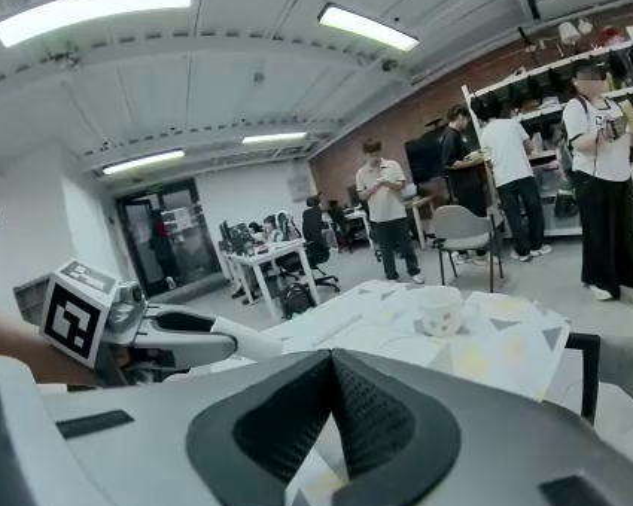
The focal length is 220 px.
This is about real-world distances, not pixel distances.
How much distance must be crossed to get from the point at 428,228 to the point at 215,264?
448.6cm

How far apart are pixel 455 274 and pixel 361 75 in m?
2.809

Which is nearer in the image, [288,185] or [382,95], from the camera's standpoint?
[382,95]

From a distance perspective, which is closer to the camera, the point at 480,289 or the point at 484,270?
the point at 480,289

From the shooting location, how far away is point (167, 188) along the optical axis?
4290 mm

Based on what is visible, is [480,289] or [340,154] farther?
[340,154]

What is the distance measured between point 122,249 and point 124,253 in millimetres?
95

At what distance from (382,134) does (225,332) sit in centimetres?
447.9

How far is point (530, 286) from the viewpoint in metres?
1.370

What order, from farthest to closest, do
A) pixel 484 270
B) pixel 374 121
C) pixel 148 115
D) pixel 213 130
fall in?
pixel 374 121
pixel 213 130
pixel 148 115
pixel 484 270

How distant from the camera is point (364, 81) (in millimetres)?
3016

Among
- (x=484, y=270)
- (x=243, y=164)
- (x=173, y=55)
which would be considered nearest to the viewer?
(x=173, y=55)

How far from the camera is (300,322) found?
2.566ft

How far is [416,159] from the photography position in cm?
314.5

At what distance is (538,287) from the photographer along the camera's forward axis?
4.297ft

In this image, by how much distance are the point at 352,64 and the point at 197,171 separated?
3617mm

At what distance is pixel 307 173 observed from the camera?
534.3 cm

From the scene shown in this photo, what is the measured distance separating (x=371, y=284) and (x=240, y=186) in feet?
15.196

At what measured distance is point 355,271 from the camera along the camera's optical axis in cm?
331.9

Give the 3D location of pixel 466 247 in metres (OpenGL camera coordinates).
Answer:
(1.228, 0.032, -1.614)

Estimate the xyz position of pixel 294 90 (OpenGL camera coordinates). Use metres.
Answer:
(-0.372, 2.464, -2.931)

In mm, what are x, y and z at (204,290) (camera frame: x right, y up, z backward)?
(-2417, -833, -4622)

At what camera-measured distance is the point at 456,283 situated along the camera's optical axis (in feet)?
6.317
